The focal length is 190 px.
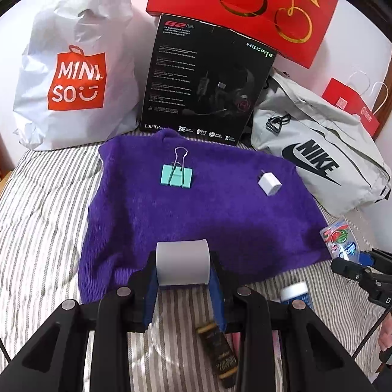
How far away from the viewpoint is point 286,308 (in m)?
0.069

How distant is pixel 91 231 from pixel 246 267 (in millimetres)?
172

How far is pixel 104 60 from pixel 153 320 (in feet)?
0.958

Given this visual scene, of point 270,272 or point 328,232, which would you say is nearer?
point 328,232

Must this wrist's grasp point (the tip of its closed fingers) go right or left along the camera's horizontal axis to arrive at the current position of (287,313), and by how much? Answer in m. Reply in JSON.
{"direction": "right", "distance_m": 0.053}

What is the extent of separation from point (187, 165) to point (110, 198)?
5.54 inches

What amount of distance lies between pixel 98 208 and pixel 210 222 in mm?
135

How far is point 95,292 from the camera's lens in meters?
0.108

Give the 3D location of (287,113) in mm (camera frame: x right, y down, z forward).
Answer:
(195, -177, 331)

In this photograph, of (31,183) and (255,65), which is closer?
(31,183)

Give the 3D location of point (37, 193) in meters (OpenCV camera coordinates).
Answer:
(-0.220, -0.008, 0.189)

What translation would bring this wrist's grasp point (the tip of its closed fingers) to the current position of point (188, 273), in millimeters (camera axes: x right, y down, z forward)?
(5, 0, -28)

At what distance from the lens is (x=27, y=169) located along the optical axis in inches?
8.16

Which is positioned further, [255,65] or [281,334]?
[255,65]

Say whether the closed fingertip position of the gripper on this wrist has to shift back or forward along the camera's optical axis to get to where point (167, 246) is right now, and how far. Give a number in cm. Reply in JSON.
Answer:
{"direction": "back", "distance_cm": 2.5}

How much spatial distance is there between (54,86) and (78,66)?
0.156ft

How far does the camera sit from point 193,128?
0.349 metres

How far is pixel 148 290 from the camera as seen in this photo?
0.080m

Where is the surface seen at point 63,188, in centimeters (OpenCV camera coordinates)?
(-18.1, -1.4, 20.8)

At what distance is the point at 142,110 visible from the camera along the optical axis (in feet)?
1.065

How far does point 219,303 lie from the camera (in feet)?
0.250

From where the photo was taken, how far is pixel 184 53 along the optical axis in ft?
0.767

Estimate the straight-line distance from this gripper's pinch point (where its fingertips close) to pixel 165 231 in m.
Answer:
0.082

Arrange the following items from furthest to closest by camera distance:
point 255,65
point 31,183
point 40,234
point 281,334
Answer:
point 255,65 → point 31,183 → point 40,234 → point 281,334

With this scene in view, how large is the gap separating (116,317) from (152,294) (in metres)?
0.027

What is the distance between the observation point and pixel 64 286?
0.134 m

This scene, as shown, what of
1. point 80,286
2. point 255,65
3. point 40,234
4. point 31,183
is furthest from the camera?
point 255,65
